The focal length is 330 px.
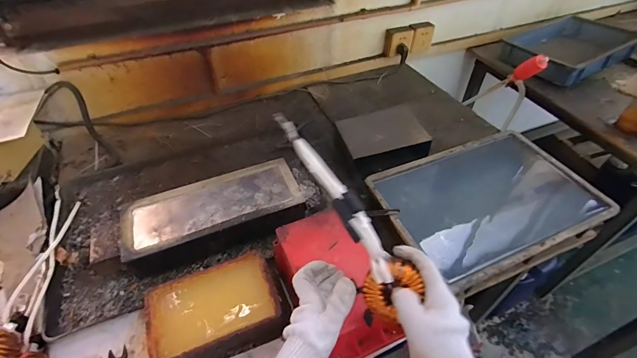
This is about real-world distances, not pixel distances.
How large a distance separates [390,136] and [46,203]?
0.795m

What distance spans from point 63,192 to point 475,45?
58.88 inches

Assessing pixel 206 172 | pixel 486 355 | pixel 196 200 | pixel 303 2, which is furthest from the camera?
pixel 486 355

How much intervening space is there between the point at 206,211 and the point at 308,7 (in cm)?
71.1

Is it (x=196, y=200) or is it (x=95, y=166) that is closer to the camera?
(x=196, y=200)

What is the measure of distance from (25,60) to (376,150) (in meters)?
0.889

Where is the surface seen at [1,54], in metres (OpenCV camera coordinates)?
(-0.765, -0.301, 0.801)

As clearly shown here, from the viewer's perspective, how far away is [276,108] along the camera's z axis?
3.433 ft

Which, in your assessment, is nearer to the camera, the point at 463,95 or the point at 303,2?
the point at 303,2

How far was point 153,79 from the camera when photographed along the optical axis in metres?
0.956

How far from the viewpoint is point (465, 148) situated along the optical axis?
0.807 metres

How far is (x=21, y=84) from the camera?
838 millimetres

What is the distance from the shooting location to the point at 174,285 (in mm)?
563

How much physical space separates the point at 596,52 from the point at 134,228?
165.5 centimetres

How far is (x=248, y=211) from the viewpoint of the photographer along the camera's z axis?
650 millimetres

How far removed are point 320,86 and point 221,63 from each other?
13.18 inches

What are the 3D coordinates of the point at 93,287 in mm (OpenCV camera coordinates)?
(-429, 208, 633)

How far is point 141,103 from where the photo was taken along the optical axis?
3.289ft

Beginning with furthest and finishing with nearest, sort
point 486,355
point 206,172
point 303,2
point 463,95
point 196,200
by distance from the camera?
1. point 463,95
2. point 486,355
3. point 303,2
4. point 206,172
5. point 196,200

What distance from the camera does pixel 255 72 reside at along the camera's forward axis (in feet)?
3.474

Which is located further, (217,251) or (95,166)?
(95,166)

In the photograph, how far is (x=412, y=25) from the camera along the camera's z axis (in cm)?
116.4

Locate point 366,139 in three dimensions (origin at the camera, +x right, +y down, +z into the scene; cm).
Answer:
(11.7, -9.7, 81.2)
